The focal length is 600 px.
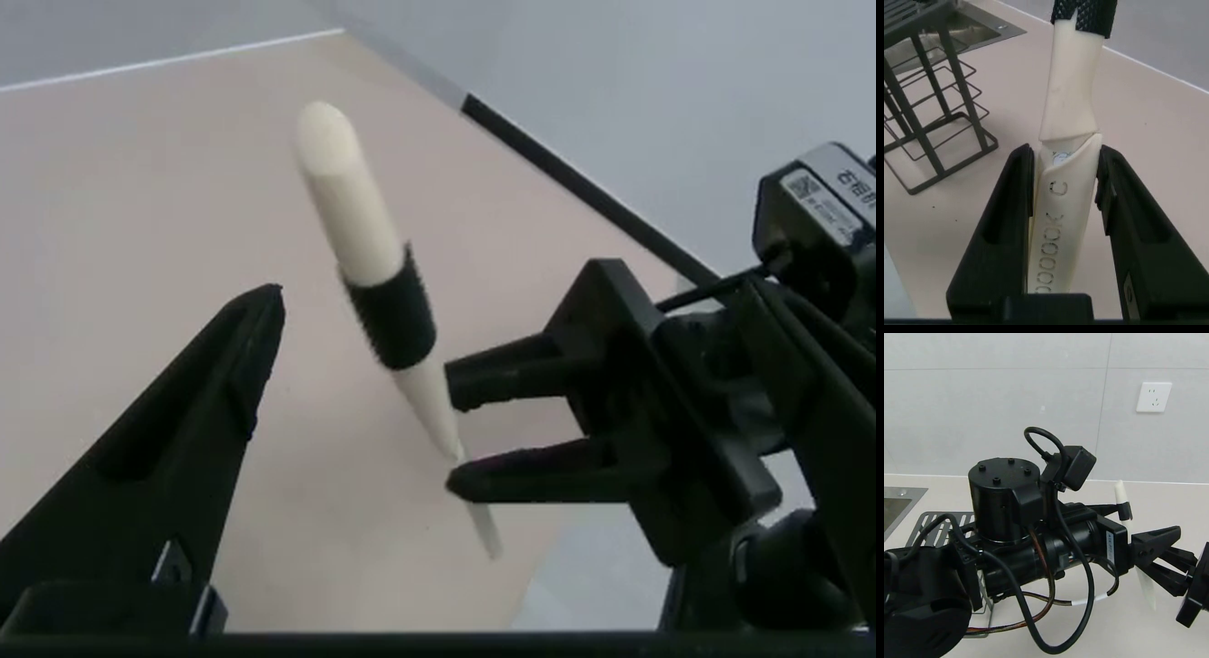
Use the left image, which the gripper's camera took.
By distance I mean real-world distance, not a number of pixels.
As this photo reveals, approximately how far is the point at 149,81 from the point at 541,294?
490mm

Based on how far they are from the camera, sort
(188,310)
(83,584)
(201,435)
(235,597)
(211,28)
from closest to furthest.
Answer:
(83,584)
(201,435)
(235,597)
(188,310)
(211,28)

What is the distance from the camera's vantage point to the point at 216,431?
98mm

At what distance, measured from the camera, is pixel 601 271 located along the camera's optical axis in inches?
9.00

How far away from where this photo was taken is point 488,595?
0.41 metres

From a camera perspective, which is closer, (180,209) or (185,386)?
(185,386)

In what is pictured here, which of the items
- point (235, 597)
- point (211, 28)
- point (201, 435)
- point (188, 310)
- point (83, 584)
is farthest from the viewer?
point (211, 28)

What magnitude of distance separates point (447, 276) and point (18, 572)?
0.57 metres

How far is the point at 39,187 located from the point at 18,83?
15.6 centimetres

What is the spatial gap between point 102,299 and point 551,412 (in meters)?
0.39

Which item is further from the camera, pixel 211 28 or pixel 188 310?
pixel 211 28

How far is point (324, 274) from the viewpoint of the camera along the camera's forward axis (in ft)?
1.85

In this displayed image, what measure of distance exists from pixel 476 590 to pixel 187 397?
363 millimetres

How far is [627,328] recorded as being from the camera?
0.710 ft

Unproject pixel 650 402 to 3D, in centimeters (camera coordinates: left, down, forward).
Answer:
(-7.6, 2.7, 21.0)

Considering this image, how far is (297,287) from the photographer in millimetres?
540

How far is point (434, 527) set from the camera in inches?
17.01

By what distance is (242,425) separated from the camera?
11.0 centimetres

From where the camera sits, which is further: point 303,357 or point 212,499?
point 303,357

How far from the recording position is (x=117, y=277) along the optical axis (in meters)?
0.47

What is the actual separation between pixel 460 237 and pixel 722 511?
53.7 centimetres

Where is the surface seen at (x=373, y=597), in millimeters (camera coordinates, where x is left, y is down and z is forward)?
(41, 170, 381)

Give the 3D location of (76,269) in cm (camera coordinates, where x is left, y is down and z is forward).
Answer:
(27.1, -4.4, 46.7)
